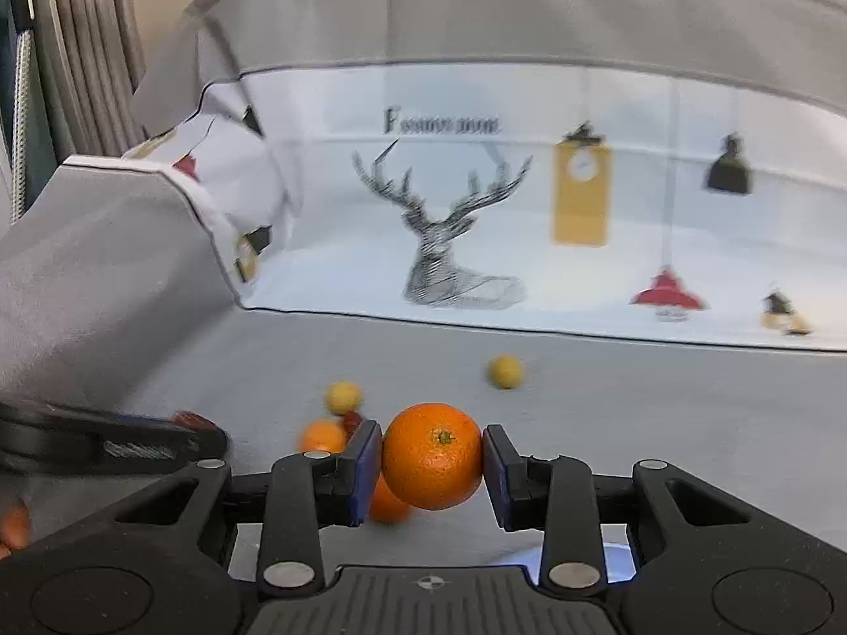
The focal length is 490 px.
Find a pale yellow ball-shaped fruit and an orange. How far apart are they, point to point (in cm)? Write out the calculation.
Pale yellow ball-shaped fruit: pixel (341, 396), depth ≈ 37.1 cm
Orange: pixel (431, 446), depth ≈ 13.3 cm
Gap in the image plane ≈ 7.5 cm
Depth gap = 37.1 − 13.3 = 23.8 cm
Distance = √(gap in the image plane² + depth gap²) = √(7.5² + 23.8²) = 25.0 cm
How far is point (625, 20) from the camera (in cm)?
40.7
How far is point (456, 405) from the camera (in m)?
0.385
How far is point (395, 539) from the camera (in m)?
0.296
